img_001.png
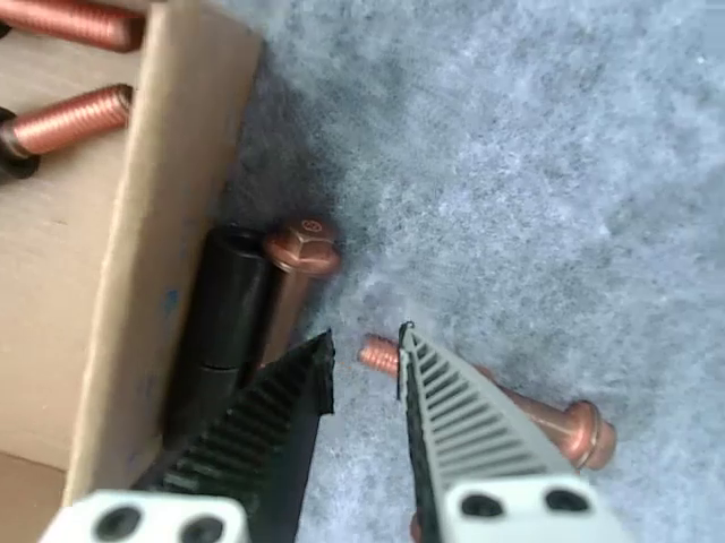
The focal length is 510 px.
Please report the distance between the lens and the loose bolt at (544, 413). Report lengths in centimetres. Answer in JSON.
{"estimate_cm": 14.4}
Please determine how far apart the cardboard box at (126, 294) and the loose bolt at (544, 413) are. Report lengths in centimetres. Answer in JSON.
{"estimate_cm": 11.3}
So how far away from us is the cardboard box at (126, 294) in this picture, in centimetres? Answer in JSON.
{"estimate_cm": 8.8}
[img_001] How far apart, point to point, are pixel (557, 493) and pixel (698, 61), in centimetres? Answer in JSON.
{"estimate_cm": 10.0}
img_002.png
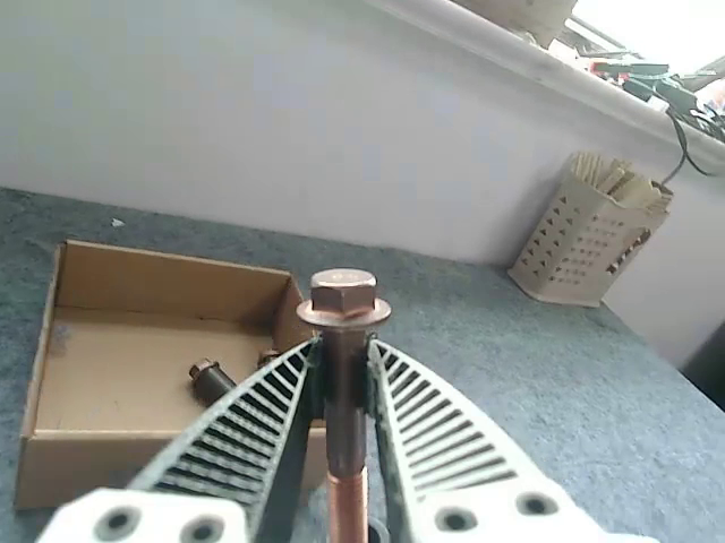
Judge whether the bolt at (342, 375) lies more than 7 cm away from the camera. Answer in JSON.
{"estimate": true}
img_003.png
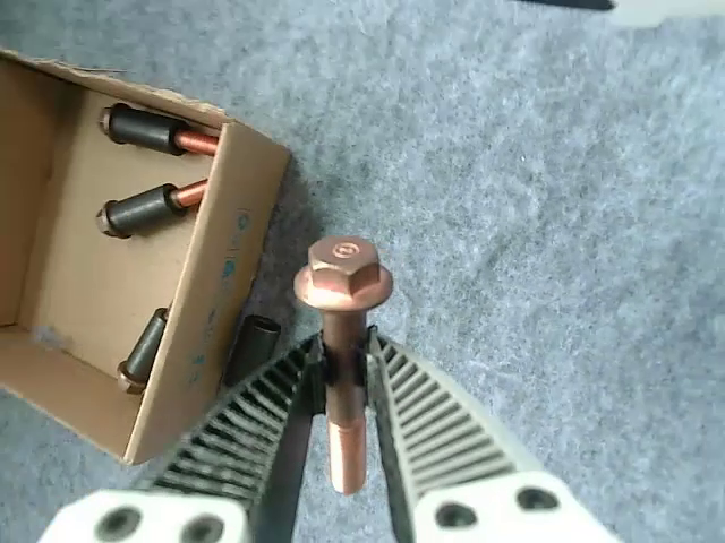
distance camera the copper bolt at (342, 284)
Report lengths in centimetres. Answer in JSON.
{"estimate_cm": 10.5}
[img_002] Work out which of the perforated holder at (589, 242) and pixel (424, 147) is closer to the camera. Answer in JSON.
{"estimate": "pixel (424, 147)"}
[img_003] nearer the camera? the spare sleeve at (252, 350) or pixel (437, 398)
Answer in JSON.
{"estimate": "pixel (437, 398)"}
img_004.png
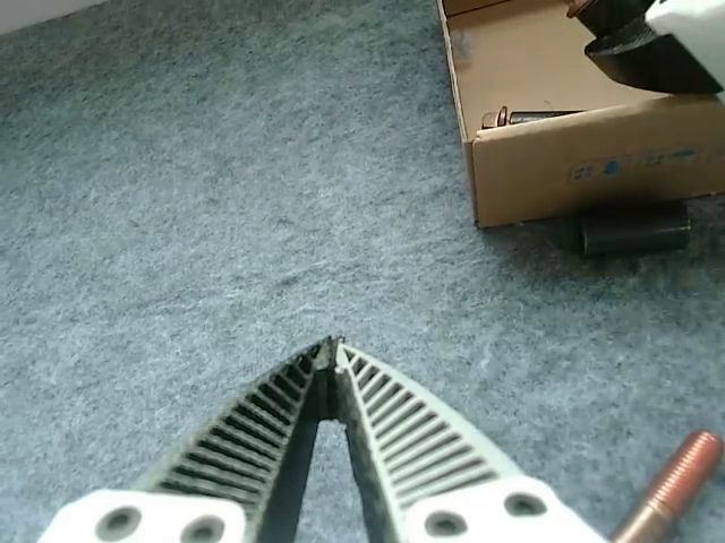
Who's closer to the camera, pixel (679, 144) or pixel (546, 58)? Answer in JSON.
{"estimate": "pixel (679, 144)"}
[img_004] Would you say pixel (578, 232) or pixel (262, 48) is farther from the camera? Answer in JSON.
{"estimate": "pixel (262, 48)"}
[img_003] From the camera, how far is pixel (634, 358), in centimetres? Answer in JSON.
{"estimate_cm": 19.8}
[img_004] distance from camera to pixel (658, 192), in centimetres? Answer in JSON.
{"estimate_cm": 19.1}
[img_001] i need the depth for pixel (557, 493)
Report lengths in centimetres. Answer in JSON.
{"estimate_cm": 7.4}
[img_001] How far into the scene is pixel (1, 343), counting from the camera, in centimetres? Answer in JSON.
{"estimate_cm": 15.4}
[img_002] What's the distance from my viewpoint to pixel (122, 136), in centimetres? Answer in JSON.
{"estimate_cm": 42.8}
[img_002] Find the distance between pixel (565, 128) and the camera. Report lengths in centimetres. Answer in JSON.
{"estimate_cm": 59.0}
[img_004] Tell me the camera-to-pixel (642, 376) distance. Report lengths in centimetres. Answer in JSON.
{"estimate_cm": 16.6}
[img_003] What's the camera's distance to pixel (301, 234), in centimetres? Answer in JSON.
{"estimate_cm": 24.5}
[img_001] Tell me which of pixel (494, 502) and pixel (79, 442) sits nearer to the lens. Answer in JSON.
{"estimate": "pixel (494, 502)"}
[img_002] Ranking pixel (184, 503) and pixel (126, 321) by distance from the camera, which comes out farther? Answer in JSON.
{"estimate": "pixel (126, 321)"}
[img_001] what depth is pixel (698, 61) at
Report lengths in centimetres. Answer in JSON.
{"estimate_cm": 11.4}
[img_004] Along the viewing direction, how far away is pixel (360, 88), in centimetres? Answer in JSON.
{"estimate_cm": 27.5}
